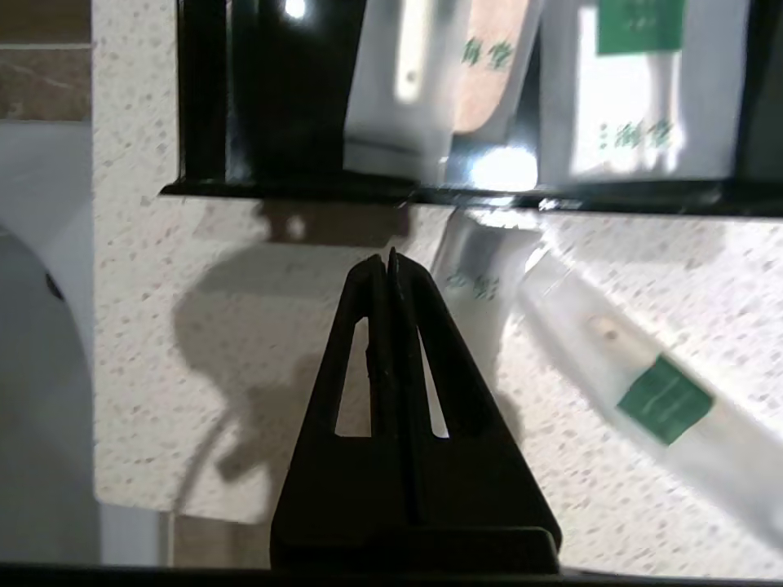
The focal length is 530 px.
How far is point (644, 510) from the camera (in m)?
0.23
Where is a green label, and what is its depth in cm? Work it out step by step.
Location: (666, 402)
Edges: (637, 379), (692, 425)
Apparent span = √((692 − 637)² + (425 − 379)²) = 72 px
True span ≈ 2.8 cm
Distance = focal length × true span / apparent span = 530 × 2.8 / 72 = 20.6 cm
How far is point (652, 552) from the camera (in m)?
0.23
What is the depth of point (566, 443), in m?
0.23
